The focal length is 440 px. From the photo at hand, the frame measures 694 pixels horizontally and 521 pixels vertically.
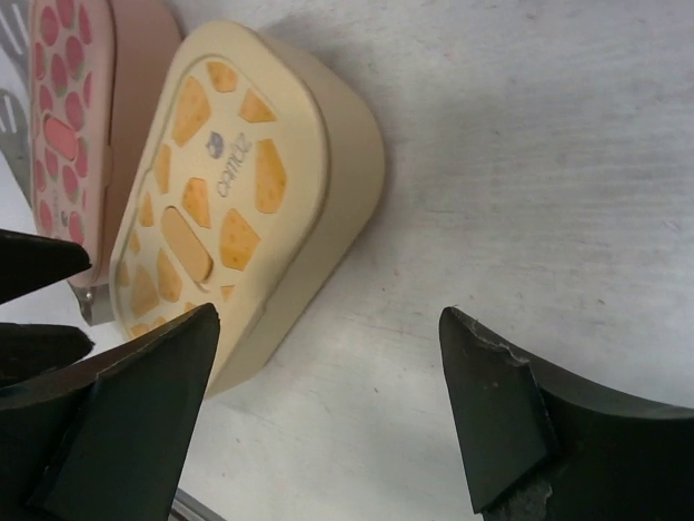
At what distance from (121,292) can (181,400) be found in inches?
6.02

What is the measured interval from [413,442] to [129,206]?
0.608 feet

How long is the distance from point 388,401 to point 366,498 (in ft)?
0.194

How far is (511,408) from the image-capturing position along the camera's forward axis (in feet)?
0.290

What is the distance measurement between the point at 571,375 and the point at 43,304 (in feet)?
1.758

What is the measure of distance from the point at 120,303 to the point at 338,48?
182 millimetres

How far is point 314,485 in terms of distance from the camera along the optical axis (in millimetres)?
242

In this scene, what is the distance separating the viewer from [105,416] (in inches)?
3.18

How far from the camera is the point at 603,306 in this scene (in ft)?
0.472

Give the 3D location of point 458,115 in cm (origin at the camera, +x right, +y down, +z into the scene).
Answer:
(4.2, -5.5, 16.6)

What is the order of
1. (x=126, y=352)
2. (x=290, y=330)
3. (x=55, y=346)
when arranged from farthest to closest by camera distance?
(x=290, y=330) > (x=55, y=346) > (x=126, y=352)

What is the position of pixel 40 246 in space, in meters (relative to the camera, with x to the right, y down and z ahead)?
(-0.149, -0.007, 0.210)

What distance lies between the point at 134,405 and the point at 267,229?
0.085 metres

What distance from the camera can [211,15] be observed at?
0.242 metres

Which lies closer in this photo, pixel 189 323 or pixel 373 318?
pixel 189 323

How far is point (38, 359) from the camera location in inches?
6.68

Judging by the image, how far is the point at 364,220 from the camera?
0.183m

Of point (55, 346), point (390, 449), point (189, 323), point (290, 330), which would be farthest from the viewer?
point (290, 330)

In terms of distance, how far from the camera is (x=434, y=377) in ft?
0.611

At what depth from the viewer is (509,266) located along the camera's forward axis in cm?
16.1

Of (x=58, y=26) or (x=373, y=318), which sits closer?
(x=373, y=318)

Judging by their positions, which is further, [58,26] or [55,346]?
[58,26]

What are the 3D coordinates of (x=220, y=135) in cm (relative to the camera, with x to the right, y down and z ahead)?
(-5.0, -5.0, 17.4)
